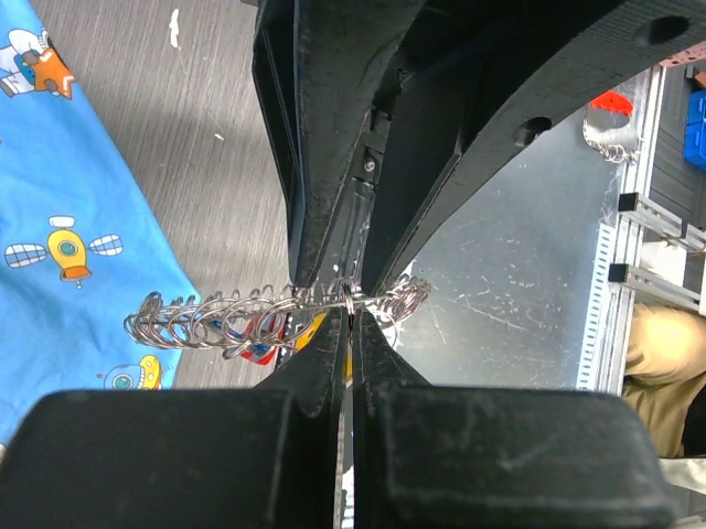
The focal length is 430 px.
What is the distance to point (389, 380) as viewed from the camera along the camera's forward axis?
0.084 m

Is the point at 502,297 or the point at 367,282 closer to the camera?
the point at 367,282

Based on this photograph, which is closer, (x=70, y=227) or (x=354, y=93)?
(x=354, y=93)

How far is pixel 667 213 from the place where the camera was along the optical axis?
71.0 cm

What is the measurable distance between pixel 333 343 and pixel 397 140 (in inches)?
2.93

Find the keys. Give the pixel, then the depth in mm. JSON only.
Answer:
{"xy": [265, 321], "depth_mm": 166}

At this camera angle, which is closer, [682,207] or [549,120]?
[549,120]

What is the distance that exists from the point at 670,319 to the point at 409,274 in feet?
1.856

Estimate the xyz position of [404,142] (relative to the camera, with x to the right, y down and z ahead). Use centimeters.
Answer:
(1.6, -4.0, 13.9)

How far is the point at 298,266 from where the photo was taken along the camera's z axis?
138mm

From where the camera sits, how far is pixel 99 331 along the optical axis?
0.318m

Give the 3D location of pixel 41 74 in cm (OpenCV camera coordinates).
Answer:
(-21.5, -13.2, 29.4)

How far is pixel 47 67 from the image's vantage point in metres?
0.295

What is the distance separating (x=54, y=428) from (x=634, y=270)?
78.2 cm

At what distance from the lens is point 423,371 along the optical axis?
0.485 metres

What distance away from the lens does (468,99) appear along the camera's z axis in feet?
0.348

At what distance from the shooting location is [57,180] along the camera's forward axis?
301 mm
